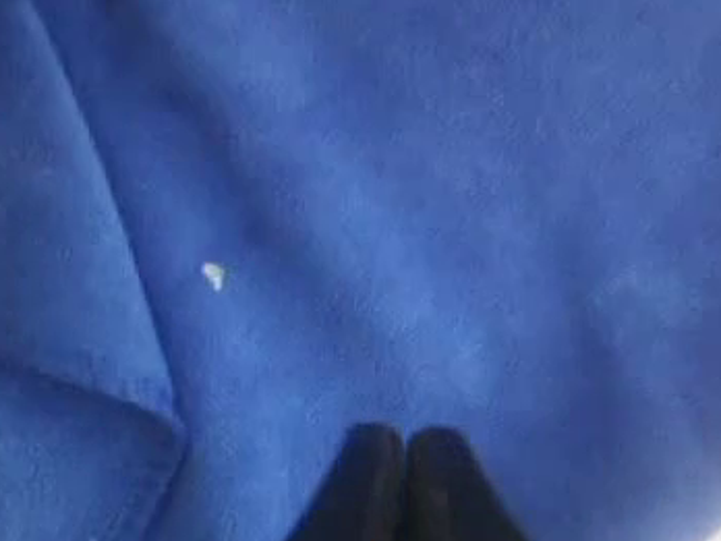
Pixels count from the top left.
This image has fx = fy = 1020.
Range to the surface at (703, 191)?
(A) 2.1 cm
(B) 4.4 cm
(C) 20.5 cm
(D) 9.5 cm
Answer: C
How far is the surface at (394, 117) from where the picture was taken?
(A) 34.0 cm
(B) 20.0 cm
Answer: B
The surface at (446, 220) is how far from the camera?
(A) 20.4 cm
(B) 30.2 cm
Answer: A
What's the depth to the surface at (699, 467)?
(A) 21.2 cm
(B) 10.9 cm
Answer: A
Give me the range from the camera to the surface at (684, 537).
(A) 21.5 cm
(B) 11.5 cm
Answer: A
Can you estimate how far the surface at (545, 175) is from the surface at (471, 23)?
(A) 25.3 cm
(B) 6.6 cm
(C) 3.4 cm
(D) 12.9 cm
Answer: C
In this picture, how far from the camera is the surface at (545, 175)?
(A) 11.0 cm
(B) 20.3 cm
(C) 5.9 cm
Answer: B
The surface at (471, 23) is how far from the camera?
(A) 19.6 cm
(B) 13.7 cm
Answer: A
